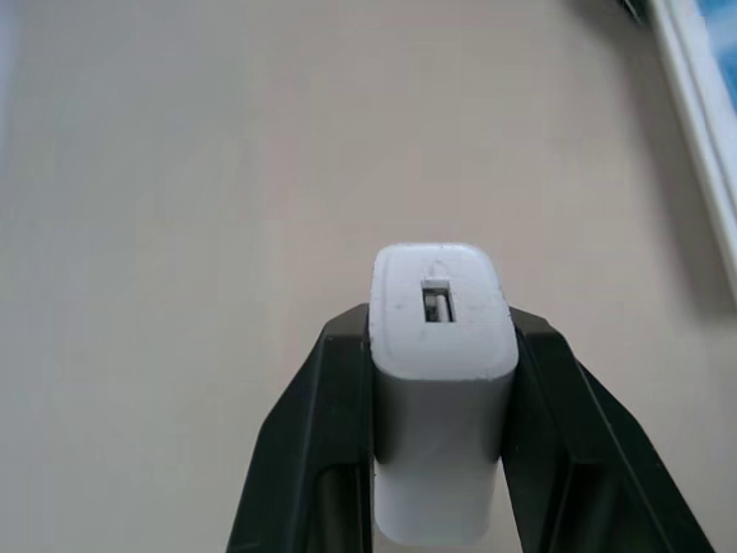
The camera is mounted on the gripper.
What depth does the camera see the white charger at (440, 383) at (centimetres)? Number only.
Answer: 7.3
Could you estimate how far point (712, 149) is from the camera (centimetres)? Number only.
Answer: 18.4
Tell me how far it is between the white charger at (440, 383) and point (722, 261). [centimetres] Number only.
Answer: 16.0
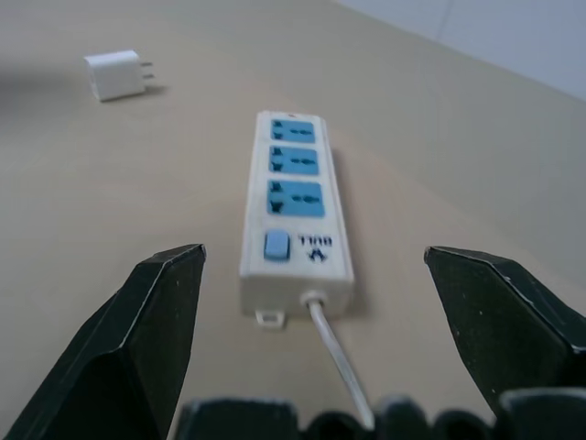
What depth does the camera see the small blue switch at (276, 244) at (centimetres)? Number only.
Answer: 17.4
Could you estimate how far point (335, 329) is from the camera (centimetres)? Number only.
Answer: 18.2
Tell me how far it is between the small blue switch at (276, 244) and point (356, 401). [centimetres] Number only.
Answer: 7.8
